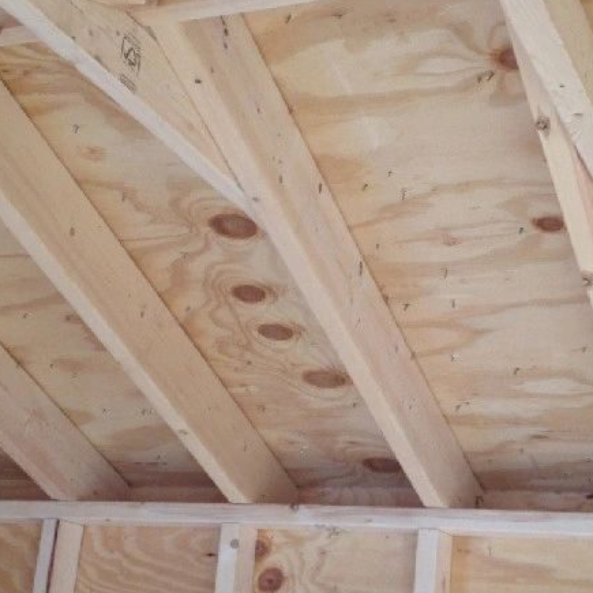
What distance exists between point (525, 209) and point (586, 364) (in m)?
0.38

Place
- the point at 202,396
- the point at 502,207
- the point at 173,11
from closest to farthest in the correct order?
the point at 173,11, the point at 502,207, the point at 202,396

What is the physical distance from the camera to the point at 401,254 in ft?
7.88

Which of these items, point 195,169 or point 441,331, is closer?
point 195,169

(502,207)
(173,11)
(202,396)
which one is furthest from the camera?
(202,396)

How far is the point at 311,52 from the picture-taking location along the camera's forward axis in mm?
2117

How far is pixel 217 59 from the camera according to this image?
6.53 ft

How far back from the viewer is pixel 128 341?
2.60 m

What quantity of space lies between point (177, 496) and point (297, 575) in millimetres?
396

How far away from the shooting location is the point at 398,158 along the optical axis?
223 centimetres

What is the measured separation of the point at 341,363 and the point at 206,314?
29cm

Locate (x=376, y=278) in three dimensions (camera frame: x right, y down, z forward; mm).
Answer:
(147, -32, 2465)

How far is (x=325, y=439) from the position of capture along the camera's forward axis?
2875 mm

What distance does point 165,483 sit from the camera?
10.4ft

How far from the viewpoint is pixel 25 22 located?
1.88 meters

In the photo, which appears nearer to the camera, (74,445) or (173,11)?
(173,11)

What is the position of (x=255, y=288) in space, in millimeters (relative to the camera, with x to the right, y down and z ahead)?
(-78, -16, 2592)

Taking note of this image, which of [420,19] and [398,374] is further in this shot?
[398,374]

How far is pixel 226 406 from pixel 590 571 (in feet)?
2.67

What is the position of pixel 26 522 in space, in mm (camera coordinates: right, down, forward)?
(-643, 539, 3228)

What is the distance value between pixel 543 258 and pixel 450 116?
0.33 meters

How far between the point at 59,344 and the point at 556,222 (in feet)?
3.94

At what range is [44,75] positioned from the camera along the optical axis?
2362 millimetres
